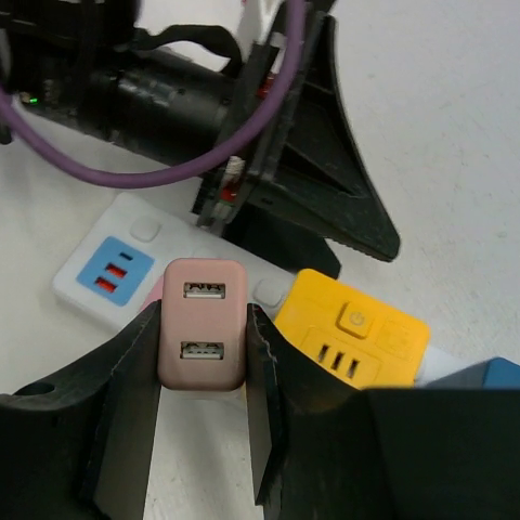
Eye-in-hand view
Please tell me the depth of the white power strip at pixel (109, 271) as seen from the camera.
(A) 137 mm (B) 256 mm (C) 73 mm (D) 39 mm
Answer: (B) 256 mm
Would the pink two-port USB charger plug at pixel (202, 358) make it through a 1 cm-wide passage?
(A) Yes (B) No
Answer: (B) No
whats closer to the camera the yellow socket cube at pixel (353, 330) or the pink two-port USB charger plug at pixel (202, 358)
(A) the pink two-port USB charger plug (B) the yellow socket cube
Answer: (A) the pink two-port USB charger plug
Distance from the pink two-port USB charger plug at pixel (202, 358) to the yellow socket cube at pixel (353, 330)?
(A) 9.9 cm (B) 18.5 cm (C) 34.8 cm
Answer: (A) 9.9 cm
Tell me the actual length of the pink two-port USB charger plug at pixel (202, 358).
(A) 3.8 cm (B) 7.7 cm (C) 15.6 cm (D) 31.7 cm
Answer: (A) 3.8 cm
